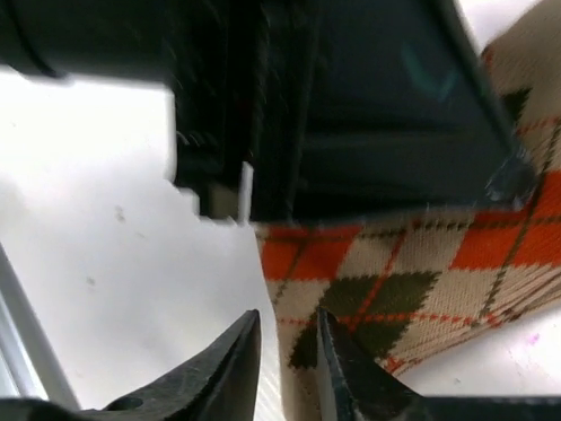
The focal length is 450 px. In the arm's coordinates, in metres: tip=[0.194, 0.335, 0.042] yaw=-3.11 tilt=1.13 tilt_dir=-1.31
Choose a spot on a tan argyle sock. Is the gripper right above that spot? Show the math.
Tan argyle sock: pixel (418, 283)
Where the gripper would land: (330, 329)
Offset right in the picture ≈ 0.038 m
Offset up in the picture ≈ 0.015 m
Picture right, in the arm's axes = (cos(yaw), sin(yaw)) = (cos(-3.11), sin(-3.11)) = (-1.000, -0.032)
Picture up, in the arm's axes = (-sin(yaw), cos(yaw)) = (0.032, -1.000)
Move = offset right * picture right + offset up * picture up = 0.038 * (-1.000, -0.032) + 0.015 * (0.032, -1.000) = (-0.038, -0.016) m
New position = tip + move = (0.194, 0.335) + (-0.038, -0.016) = (0.156, 0.319) m
Length of the move = sqrt((-0.038)^2 + (-0.016)^2) = 0.041 m
Lined up (within 0.02 m)? 0.041 >= 0.02, so no
